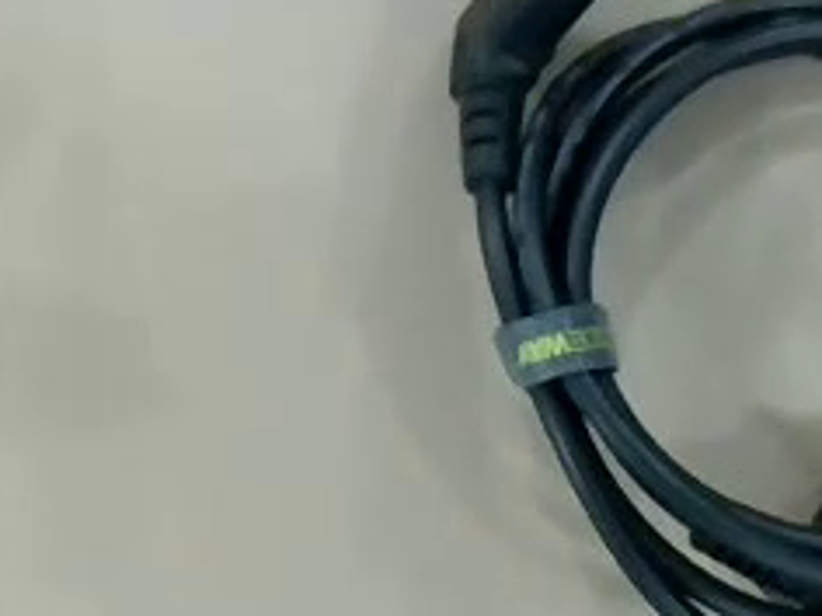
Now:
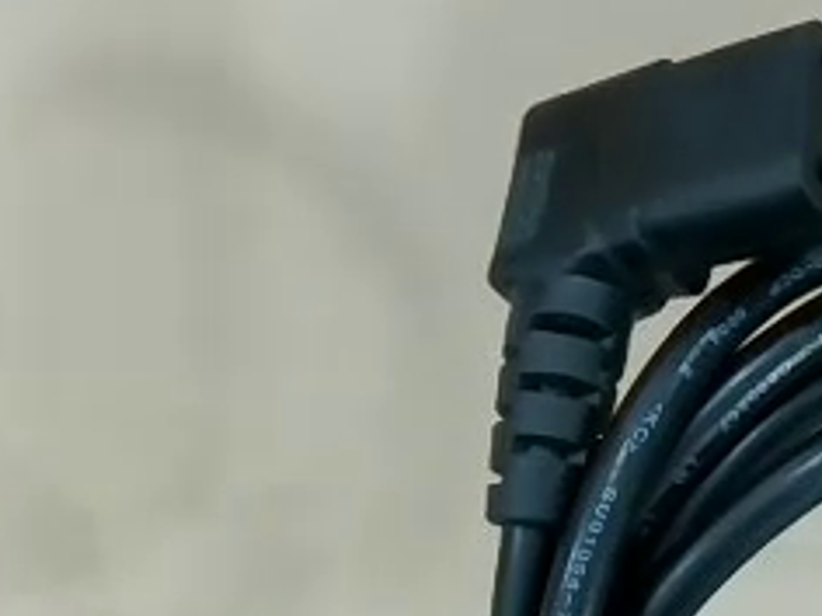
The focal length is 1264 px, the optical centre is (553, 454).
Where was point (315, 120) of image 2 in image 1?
out of view
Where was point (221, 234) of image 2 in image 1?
out of view
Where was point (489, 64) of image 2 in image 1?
out of view
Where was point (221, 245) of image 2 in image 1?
out of view
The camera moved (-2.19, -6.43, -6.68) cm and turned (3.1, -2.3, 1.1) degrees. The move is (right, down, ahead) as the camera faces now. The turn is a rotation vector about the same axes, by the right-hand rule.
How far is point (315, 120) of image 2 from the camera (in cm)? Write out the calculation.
Match in image 1: out of view, so can't triangulate
Depth by eye ≈ 34.4 cm
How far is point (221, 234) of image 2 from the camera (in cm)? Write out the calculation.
Match in image 1: out of view, so can't triangulate
Depth by eye ≈ 34.6 cm
